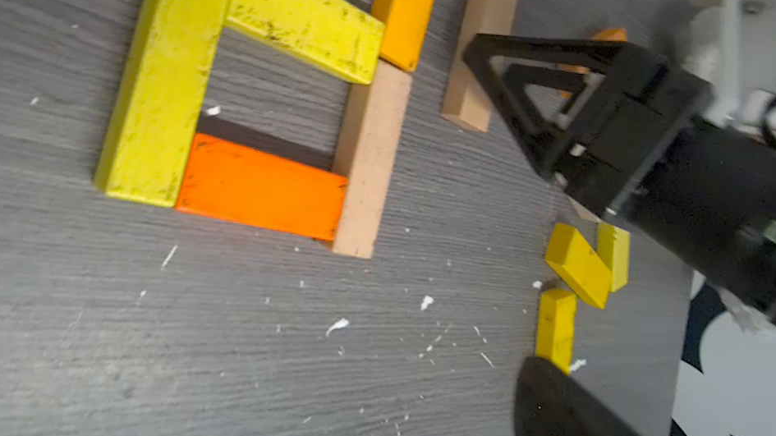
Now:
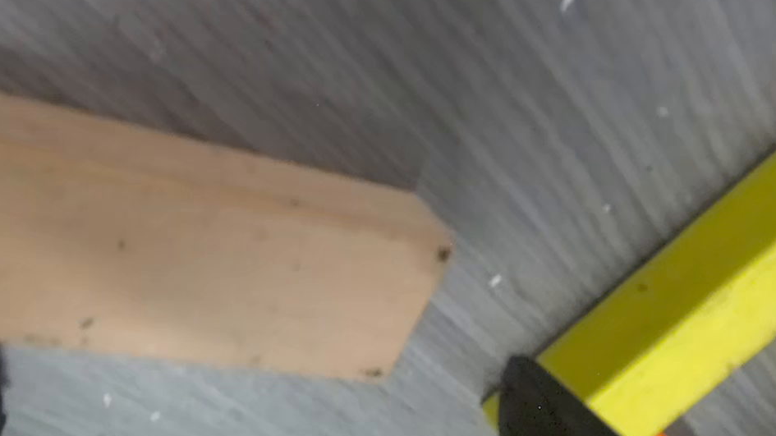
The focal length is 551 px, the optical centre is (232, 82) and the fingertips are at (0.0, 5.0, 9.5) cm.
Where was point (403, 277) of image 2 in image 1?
out of view
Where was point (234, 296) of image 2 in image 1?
out of view
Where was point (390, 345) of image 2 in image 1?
out of view
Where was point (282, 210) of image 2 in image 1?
out of view
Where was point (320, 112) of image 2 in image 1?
out of view
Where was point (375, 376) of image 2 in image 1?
out of view
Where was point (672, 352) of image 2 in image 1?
[150, 80]
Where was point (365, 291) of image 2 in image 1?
out of view
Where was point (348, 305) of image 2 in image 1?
out of view
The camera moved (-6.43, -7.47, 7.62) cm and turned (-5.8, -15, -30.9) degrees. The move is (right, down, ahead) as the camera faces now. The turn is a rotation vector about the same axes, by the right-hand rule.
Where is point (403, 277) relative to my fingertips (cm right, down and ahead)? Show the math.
In image 1: out of view, so can't triangulate
Depth by eye ≈ 9.0 cm
Right of the camera ≈ 2.8 cm
Down from the camera ≈ 3.0 cm
From the fingertips = (right, down, depth) - fingertips = (2.8, 3.0, 9.0) - (0.0, 5.0, 9.5) = (2.8, -2.0, -0.5) cm
Is that point where the fingertips would close? no
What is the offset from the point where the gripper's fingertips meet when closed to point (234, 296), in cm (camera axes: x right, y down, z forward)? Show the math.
In image 1: out of view, so can't triangulate
Depth by eye ≈ 8.4 cm
Right of the camera ≈ 0.0 cm
Down from the camera ≈ 3.1 cm
From the fingertips = (right, down, depth) - fingertips = (0.0, 3.1, 8.4) - (0.0, 5.0, 9.5) = (0.0, -1.9, -1.1) cm
Is that point where the fingertips would close? no
